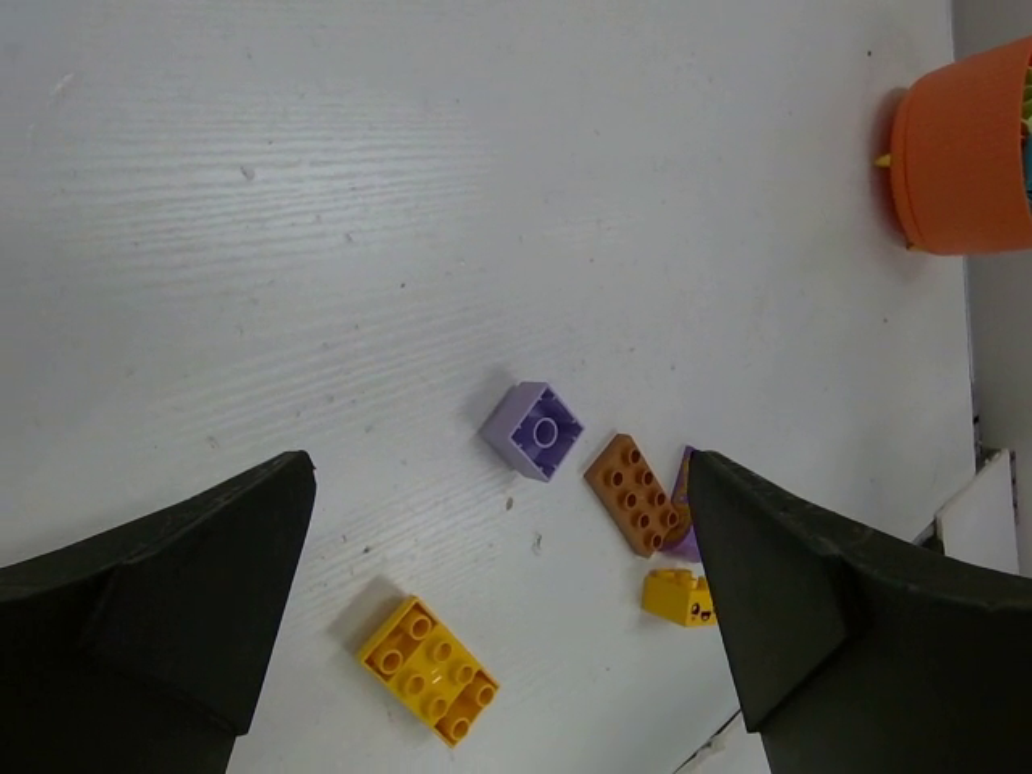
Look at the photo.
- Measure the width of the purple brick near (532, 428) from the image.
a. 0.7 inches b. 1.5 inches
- b
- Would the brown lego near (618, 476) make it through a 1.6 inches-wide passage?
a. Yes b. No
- a
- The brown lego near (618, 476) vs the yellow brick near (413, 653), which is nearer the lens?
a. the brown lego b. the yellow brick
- b
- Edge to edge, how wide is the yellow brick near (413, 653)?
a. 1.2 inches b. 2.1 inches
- a
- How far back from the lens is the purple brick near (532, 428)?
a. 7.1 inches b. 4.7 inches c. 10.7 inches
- c
